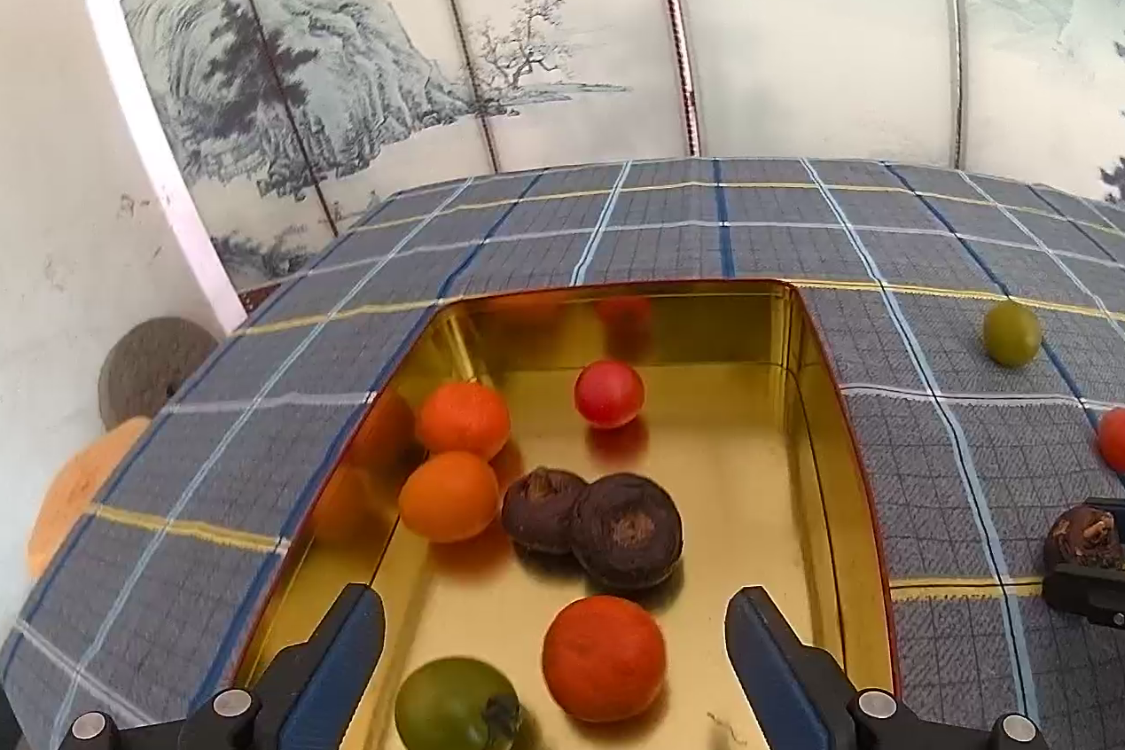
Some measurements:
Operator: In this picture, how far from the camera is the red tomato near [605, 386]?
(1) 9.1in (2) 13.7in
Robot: 1
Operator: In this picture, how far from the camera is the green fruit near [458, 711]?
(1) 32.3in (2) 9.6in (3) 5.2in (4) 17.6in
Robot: 3
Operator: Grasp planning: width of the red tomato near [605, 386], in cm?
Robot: 3.0cm
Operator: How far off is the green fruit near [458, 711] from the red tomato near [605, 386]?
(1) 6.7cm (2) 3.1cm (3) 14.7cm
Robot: 3
